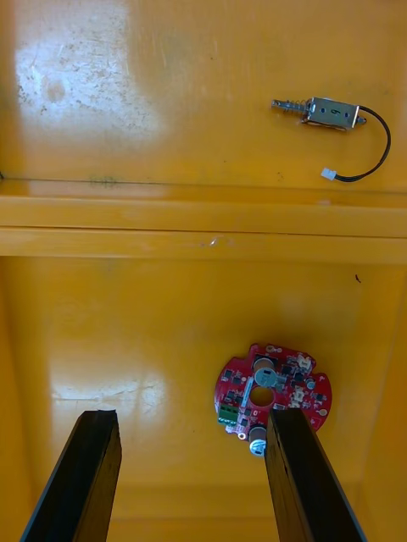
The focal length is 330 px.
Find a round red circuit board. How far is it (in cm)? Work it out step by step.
Location: (286, 377)
Edges: (214, 396), (328, 381)
Size in the image = sqrt((328 - 214)^2 + (396 - 381)^2) = 115 px
Real size ≈ 9.1 cm
Depth = focal length * real size / size in the image = 330 * 9.1 / 115 = 26.1 cm
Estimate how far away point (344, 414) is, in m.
0.28
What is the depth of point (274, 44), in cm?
20.5
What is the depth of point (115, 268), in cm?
24.1
